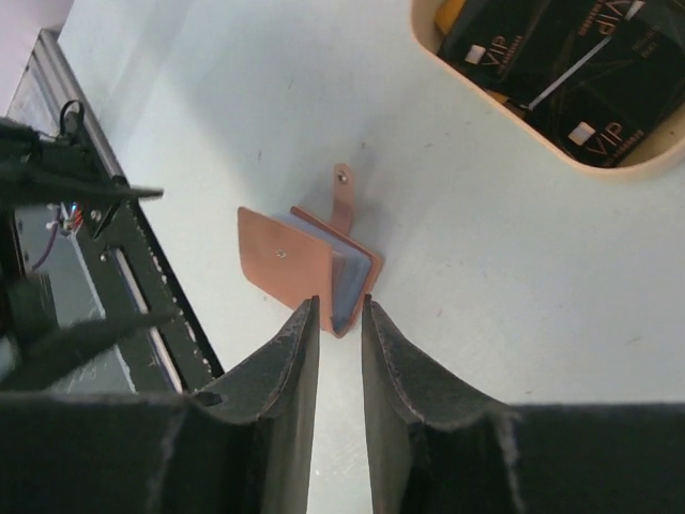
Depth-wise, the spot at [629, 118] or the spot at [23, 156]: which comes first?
spot at [629, 118]
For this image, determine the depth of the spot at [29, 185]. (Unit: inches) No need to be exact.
9
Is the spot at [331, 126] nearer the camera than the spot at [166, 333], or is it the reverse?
spot at [331, 126]
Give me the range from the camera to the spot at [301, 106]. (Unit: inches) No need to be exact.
16
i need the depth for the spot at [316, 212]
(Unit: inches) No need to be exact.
15
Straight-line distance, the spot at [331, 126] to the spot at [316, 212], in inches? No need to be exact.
3
